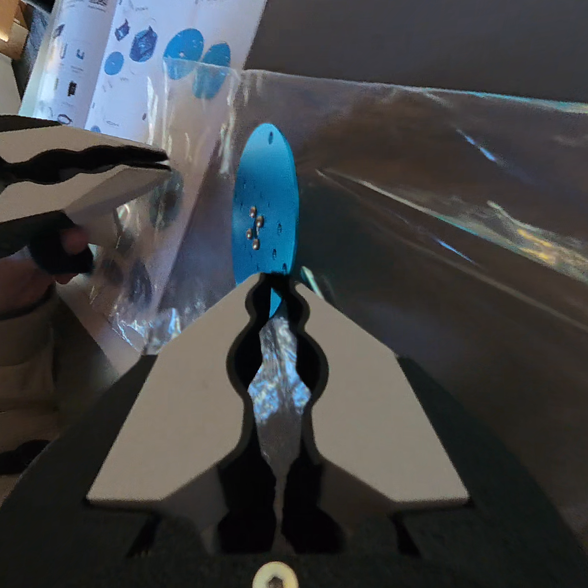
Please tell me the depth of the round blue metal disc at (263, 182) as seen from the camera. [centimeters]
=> About 15.6 cm
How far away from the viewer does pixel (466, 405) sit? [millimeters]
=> About 119 mm
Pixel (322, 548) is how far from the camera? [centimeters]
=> About 14.0 cm
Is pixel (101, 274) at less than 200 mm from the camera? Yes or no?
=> No
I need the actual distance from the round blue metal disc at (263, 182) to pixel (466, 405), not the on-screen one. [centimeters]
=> About 10.9 cm
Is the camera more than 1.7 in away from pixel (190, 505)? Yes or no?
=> Yes
